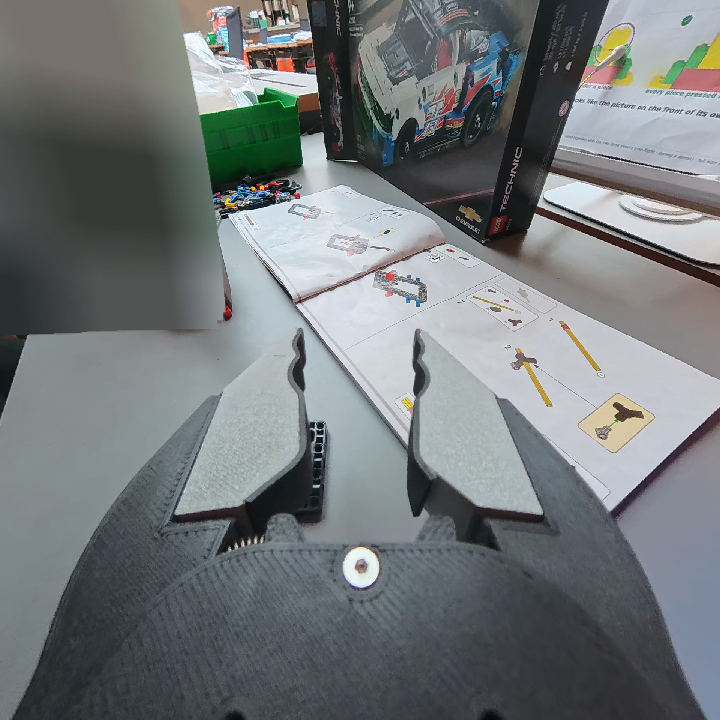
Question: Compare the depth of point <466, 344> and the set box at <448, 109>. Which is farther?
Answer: set box at <448, 109>

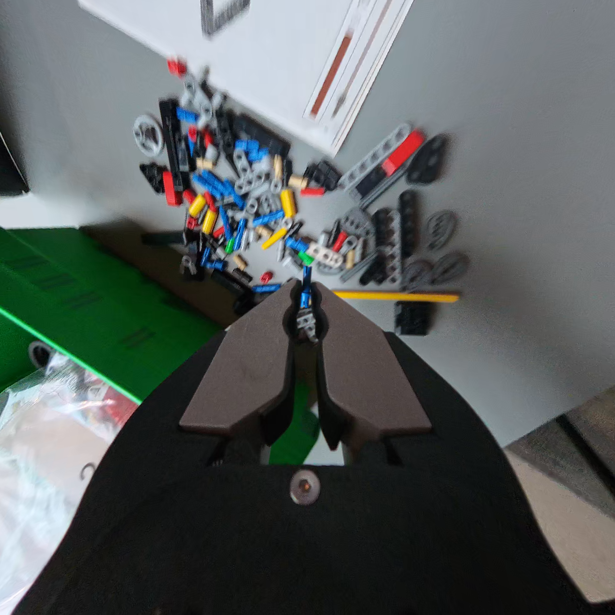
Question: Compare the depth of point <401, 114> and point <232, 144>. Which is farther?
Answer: point <232, 144>

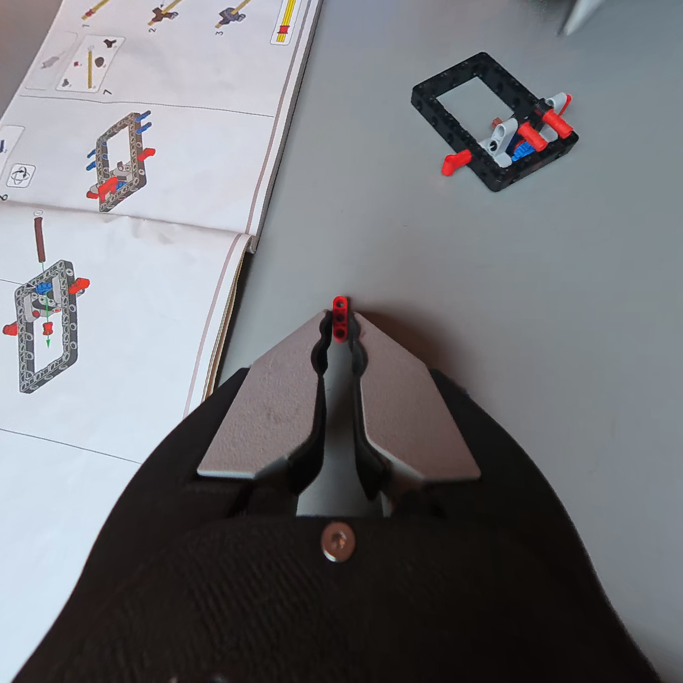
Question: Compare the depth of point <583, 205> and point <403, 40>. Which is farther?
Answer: point <403, 40>

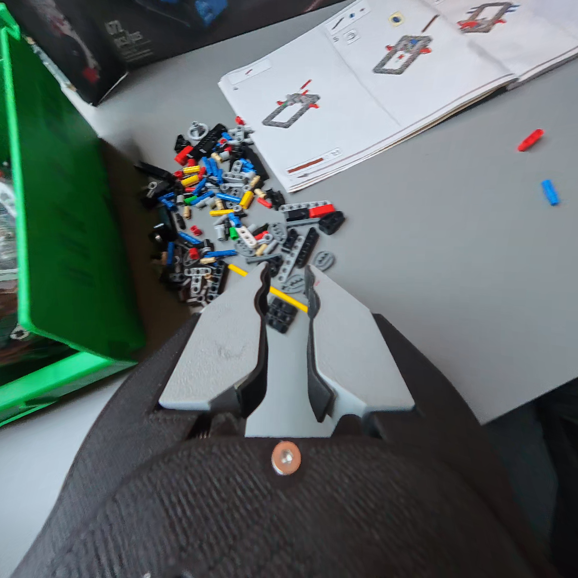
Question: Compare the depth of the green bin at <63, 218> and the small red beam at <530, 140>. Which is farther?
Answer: small red beam

